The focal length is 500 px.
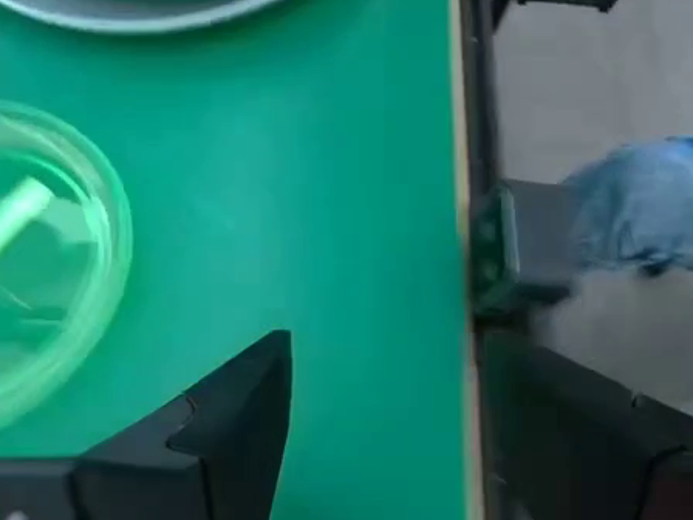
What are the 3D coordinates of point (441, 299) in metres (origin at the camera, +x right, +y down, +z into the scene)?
(0.042, 0.017, 0.220)

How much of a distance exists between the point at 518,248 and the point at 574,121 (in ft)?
3.794

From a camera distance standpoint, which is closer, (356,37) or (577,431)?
(577,431)

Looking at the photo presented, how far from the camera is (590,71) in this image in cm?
125.1

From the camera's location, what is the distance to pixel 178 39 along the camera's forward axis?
0.266 m

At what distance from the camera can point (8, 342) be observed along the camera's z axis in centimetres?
20.1

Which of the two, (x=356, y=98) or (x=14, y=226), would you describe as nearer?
(x=14, y=226)

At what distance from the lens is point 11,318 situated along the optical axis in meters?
0.205

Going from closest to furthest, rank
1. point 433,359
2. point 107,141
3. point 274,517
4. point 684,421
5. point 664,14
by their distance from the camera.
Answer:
1. point 684,421
2. point 274,517
3. point 433,359
4. point 107,141
5. point 664,14

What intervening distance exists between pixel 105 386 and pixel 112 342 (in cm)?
1.8

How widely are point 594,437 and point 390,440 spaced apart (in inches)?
5.54

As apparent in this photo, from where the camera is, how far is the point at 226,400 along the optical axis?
0.072 metres

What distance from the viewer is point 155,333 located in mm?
207

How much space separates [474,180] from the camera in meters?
0.247

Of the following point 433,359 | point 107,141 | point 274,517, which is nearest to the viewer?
point 274,517

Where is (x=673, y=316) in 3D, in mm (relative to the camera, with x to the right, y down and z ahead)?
(666, 115, 1022)

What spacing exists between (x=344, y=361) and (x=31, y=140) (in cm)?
18.3

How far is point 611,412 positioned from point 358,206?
6.96 inches

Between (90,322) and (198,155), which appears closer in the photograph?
(90,322)

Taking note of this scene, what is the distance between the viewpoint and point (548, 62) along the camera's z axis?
125.4 cm

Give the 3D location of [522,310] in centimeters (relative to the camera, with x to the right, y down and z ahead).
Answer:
(6.8, 2.0, 19.6)

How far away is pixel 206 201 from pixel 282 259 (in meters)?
0.046

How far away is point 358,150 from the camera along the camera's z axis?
246 millimetres
